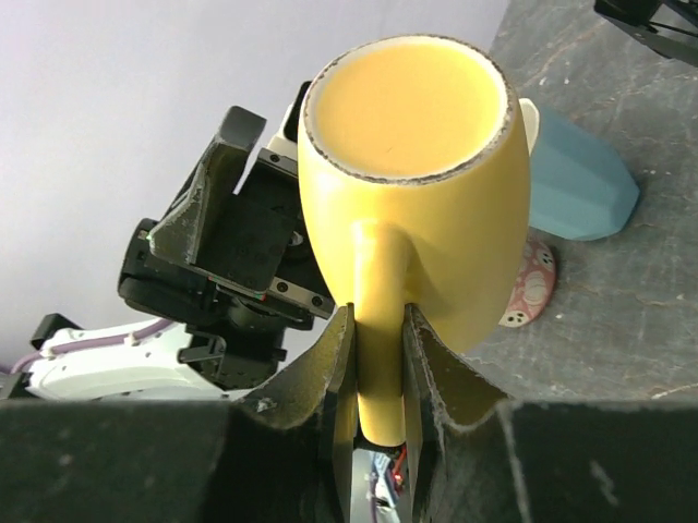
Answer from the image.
**Question:** How much farther from the viewer is the spot at pixel (115,251) than the spot at pixel (506,339)? Use a full sentence.
**Answer:** Along the optical axis, the spot at pixel (115,251) lies beyond the spot at pixel (506,339) by 0.309 metres.

**Question:** What's the distance between the spot at pixel (506,339) and the spot at pixel (670,259)? Use a full sentence.
**Answer:** The real-world distance between the spot at pixel (506,339) and the spot at pixel (670,259) is approximately 0.170 metres.

**Question:** What's the distance from my viewpoint to the spot at pixel (399,53)? Use a full sentence.
**Answer:** The depth of the spot at pixel (399,53) is 0.130 metres.

**Question:** I'd like the distance from the camera to the spot at pixel (670,259). Use a full sentence.
**Answer:** The estimated depth of the spot at pixel (670,259) from the camera is 0.297 metres.

